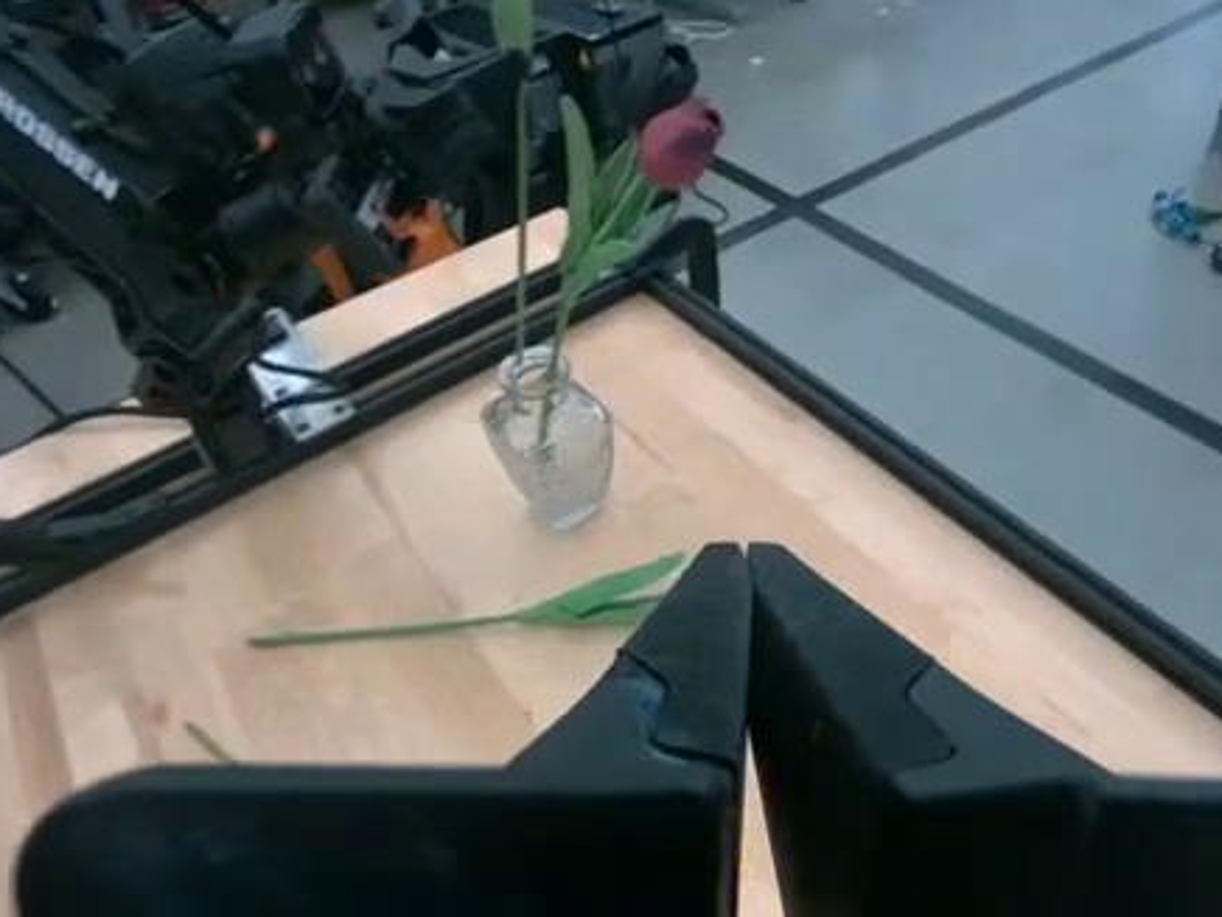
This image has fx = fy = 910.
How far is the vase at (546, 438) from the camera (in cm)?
59.3
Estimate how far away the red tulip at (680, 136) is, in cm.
40.1
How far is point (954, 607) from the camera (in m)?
0.563
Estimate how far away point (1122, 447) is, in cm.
178.7
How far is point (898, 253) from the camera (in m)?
2.346
